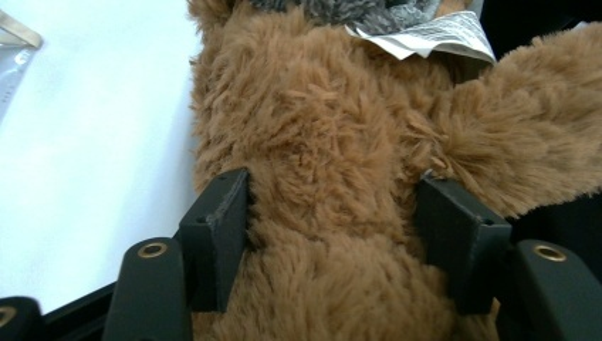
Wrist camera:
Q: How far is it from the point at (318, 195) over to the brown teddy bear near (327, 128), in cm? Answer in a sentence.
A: Going straight from the point at (318, 195) to the brown teddy bear near (327, 128) covers 2.0 centimetres.
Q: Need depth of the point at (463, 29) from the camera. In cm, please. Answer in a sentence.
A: Judging by eye, the point at (463, 29) is 9.7 centimetres from the camera.
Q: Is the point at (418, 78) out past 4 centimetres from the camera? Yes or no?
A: Yes.
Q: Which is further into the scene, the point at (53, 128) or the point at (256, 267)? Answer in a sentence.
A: Seen from the camera, of the point at (53, 128) and the point at (256, 267) the further one is the point at (53, 128).
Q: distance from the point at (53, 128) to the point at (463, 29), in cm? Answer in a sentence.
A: The straight-line distance between the point at (53, 128) and the point at (463, 29) is 23.4 centimetres.
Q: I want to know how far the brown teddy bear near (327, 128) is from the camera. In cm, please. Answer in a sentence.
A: Relative to the camera, the brown teddy bear near (327, 128) sits at a depth of 9.2 centimetres.
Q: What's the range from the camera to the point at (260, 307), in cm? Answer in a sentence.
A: From the lens, the point at (260, 307) is about 8.3 centimetres away.
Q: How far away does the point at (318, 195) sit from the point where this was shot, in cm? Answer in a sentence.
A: The point at (318, 195) is at a depth of 9.0 centimetres.
